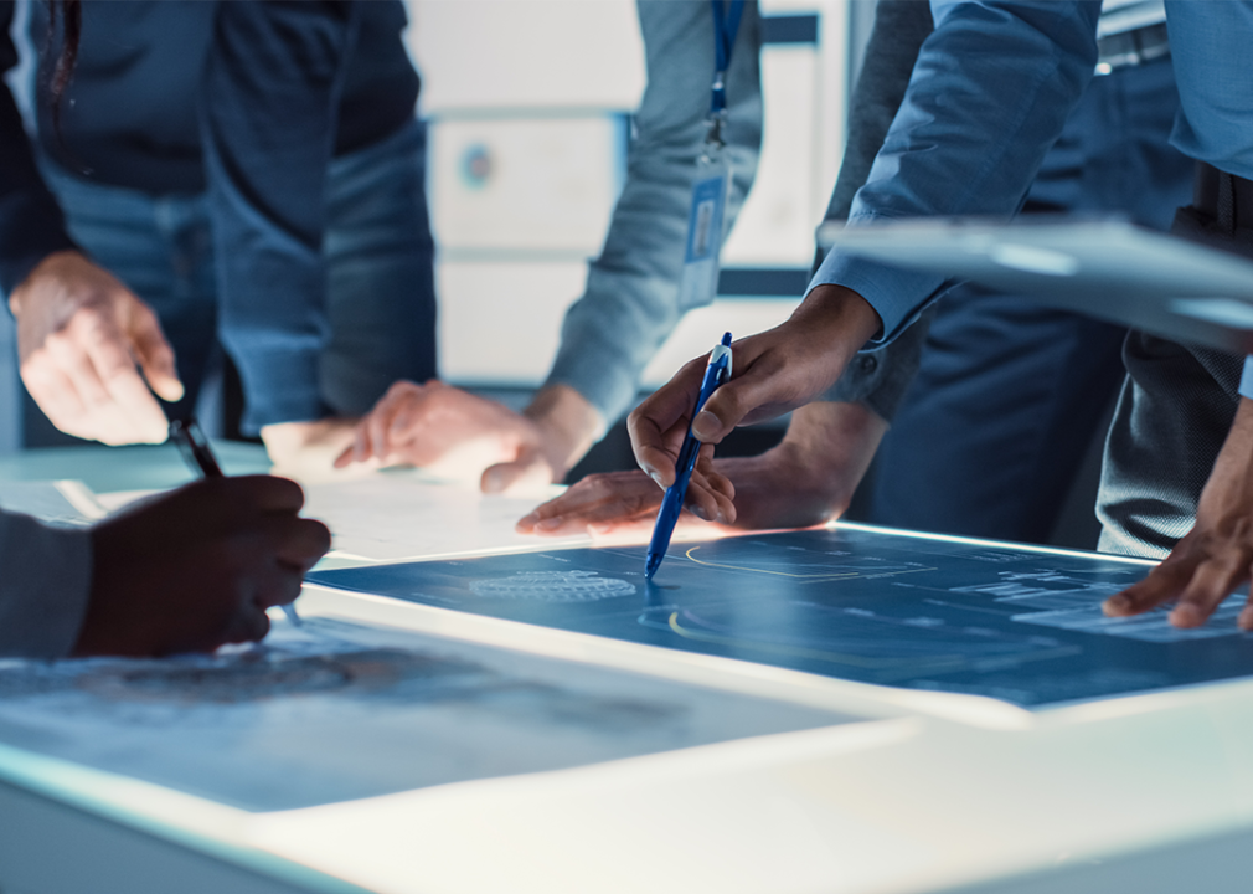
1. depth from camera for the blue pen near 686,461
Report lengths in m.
0.928 meters
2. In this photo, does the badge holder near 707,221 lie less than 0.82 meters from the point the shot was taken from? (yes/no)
No
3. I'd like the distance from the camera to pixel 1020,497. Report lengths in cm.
148.0 centimeters
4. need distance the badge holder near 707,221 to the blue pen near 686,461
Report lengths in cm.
35.3 centimeters
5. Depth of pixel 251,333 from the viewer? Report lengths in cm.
141.7 centimeters
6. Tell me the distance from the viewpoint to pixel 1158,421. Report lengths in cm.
112.4 centimeters
